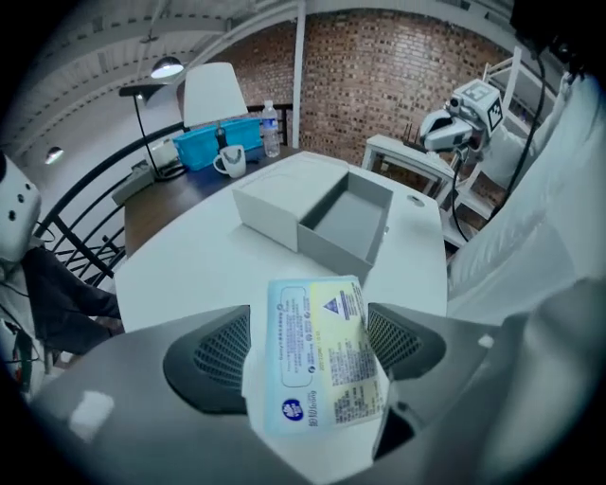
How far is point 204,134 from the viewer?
0.423 metres

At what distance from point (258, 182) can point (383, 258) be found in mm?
278

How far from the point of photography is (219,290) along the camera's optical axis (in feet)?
0.634

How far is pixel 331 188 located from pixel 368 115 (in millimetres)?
1877

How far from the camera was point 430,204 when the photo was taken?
0.394 meters

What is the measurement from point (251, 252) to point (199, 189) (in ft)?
1.111

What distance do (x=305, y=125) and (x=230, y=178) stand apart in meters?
1.964

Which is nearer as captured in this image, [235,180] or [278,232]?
[278,232]

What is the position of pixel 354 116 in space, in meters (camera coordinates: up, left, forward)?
(1.538, -0.615, 1.385)

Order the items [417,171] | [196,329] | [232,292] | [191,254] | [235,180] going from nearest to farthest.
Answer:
[196,329]
[232,292]
[191,254]
[235,180]
[417,171]

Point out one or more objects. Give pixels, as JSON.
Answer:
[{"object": "tissue pack", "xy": [322, 355]}]

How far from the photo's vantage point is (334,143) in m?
1.740

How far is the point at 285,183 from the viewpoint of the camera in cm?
25.9

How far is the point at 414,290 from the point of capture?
0.205 meters

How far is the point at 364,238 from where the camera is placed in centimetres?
27.5

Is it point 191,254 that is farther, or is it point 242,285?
point 191,254

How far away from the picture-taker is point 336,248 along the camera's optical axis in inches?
7.60

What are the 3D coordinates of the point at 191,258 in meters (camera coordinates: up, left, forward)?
(-0.033, 0.210, 0.225)
